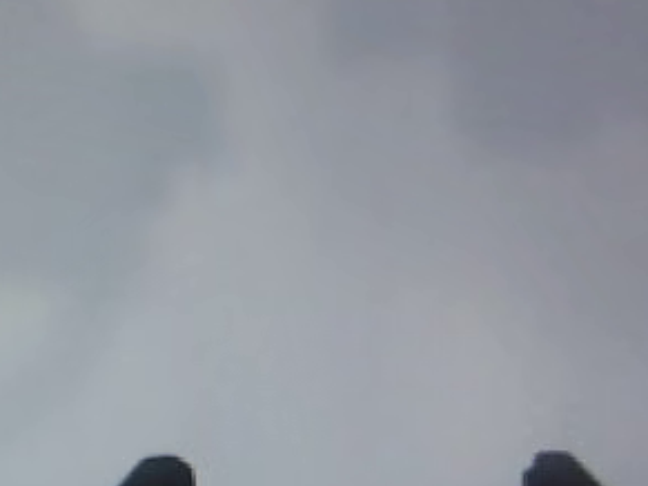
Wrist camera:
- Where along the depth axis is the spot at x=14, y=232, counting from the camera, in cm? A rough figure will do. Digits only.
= 22
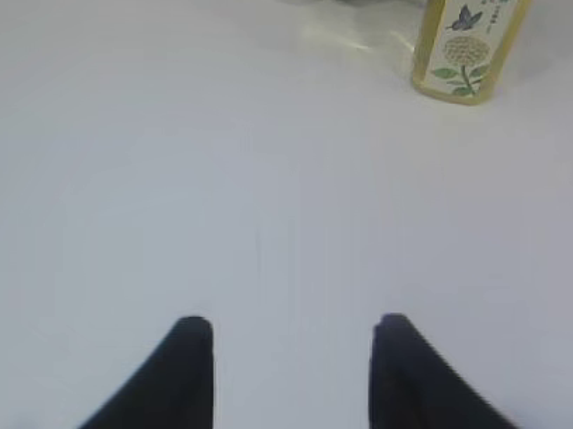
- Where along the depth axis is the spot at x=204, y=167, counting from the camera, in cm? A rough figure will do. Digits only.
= 42
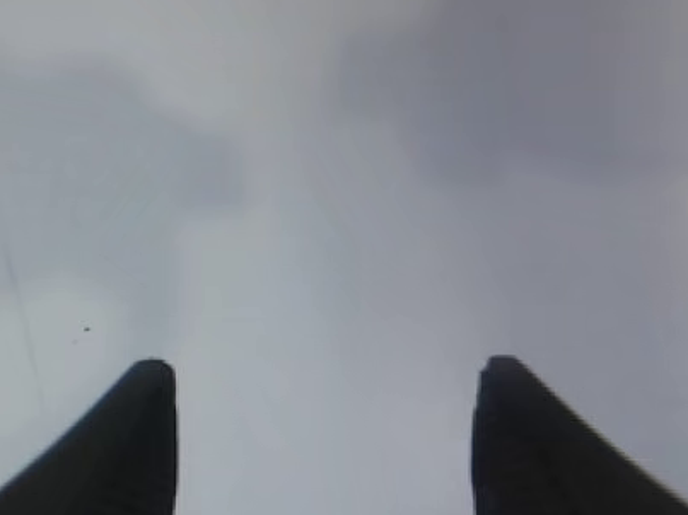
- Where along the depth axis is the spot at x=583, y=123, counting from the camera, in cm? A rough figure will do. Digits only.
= 26
